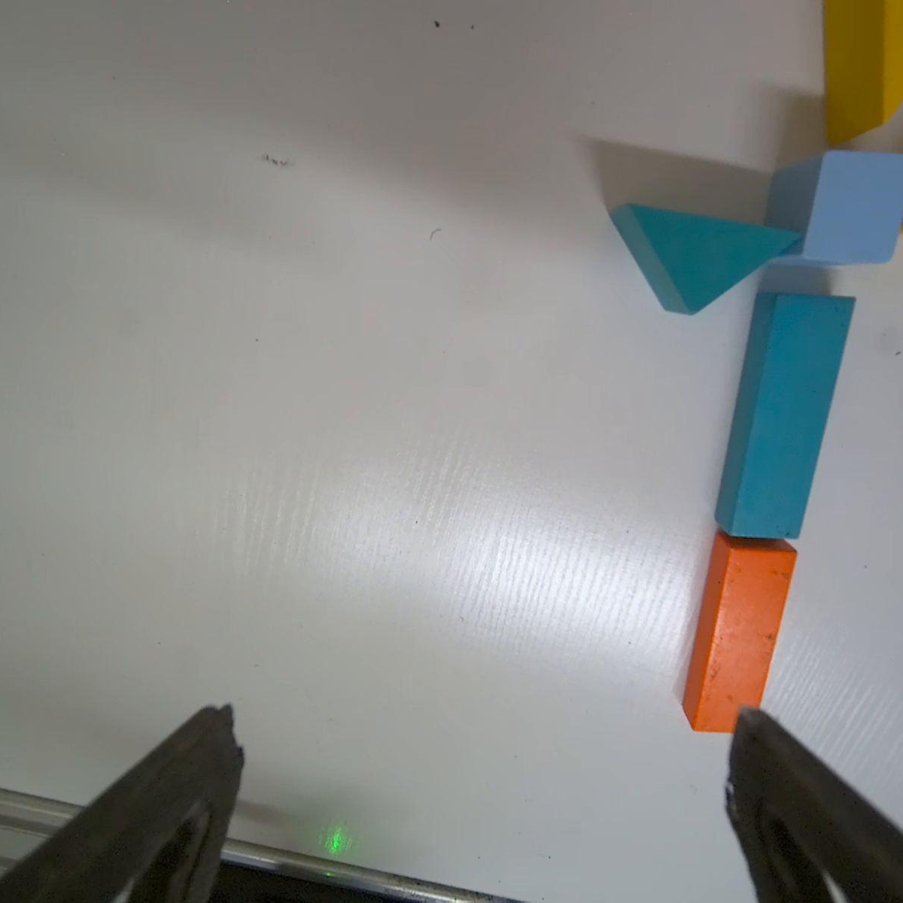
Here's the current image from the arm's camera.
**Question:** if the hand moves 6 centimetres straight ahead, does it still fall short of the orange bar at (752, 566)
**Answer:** Yes

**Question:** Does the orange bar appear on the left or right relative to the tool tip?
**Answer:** Right

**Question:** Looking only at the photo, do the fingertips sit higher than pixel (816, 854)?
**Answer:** Yes

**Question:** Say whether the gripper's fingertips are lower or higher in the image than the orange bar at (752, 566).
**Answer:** Lower

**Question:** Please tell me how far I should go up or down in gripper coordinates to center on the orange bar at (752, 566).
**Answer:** Down 4.8 centimetres

